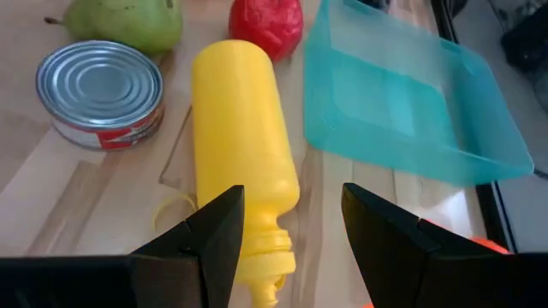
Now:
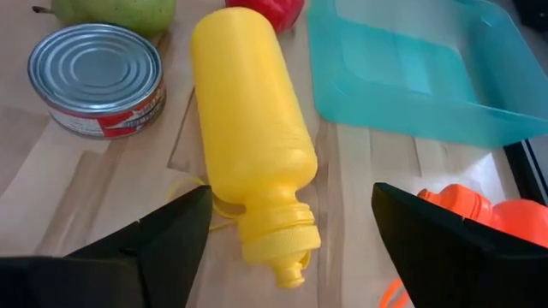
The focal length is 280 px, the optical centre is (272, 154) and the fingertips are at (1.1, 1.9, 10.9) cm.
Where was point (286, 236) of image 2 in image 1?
[264, 260]
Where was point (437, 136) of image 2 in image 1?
[415, 171]
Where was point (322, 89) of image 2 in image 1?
[311, 119]
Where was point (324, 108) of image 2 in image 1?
[312, 136]
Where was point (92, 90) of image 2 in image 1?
[95, 105]
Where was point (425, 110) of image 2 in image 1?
[405, 149]
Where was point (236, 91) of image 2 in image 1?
[231, 120]
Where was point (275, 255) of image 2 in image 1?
[253, 277]
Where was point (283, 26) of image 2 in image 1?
[280, 56]
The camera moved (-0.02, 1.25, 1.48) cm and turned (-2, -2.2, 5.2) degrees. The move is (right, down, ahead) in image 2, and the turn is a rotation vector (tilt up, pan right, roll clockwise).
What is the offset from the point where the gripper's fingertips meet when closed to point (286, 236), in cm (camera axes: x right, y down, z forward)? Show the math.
Same point in image 1: (264, 260)
Lens distortion: small
Without the rotation = (264, 260) rotated by (2, 2.2, -5.2) degrees = (284, 249)
Disparity in y = 249 - 236 = 13 px
Pixels from centre = 249 - 154 = 95 px
Depth = (focal length * move down - pixels from centre * move ahead) / disparity = (280 * 1.25 - 95 * 1.48) / 13 = (350 - 140.6) / 13 = 209.4 / 13 = 16.1 cm
Right of the camera = (x - centre x) * depth / focal length = (286 - 272) * 16.1 / 280 = 0.8 cm
Down from the camera = (y - centre y) * depth / focal length = (236 - 154) * 16.1 / 280 = 4.7 cm
From the fingertips = (right, down, depth) - fingertips = (0.8, 4.7, 16.1) - (1.1, 1.9, 10.9) = (-0.3, 2.8, 5.2) cm
Between the fingers? no
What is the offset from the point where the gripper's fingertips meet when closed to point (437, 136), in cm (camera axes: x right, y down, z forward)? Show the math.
Same point in image 1: (415, 171)
Lens distortion: small
Without the rotation = (415, 171) rotated by (2, 2.2, -5.2) degrees = (429, 148)
Disparity in y = 148 - 136 = 12 px
Pixels from centre = 148 - 154 = -6 px
Depth = (focal length * move down - pixels from centre * move ahead) / disparity = (280 * 1.25 - (-6) * 1.48) / 12 = (350 - (-8.88)) / 12 = 358.88 / 12 = 29.9 cm
Right of the camera ~ 17.9 cm
Down from the camera ~ -1.9 cm
From the fingertips = (right, down, depth) - fingertips = (17.9, -1.9, 29.9) - (1.1, 1.9, 10.9) = (16.8, -3.8, 19.0) cm
Between the fingers? no
